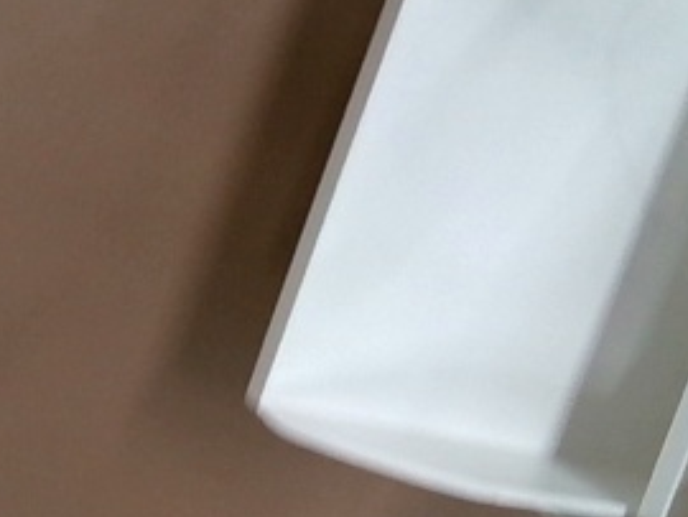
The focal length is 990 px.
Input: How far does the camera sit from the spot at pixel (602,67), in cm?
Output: about 46.0 cm
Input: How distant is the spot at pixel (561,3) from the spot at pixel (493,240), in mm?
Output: about 108 mm
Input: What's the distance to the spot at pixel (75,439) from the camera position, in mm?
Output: about 440 mm
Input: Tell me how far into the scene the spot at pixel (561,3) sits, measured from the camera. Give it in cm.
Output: about 43.9 cm
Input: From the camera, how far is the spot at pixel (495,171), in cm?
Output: about 44.6 cm
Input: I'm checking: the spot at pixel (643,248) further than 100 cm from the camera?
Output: no
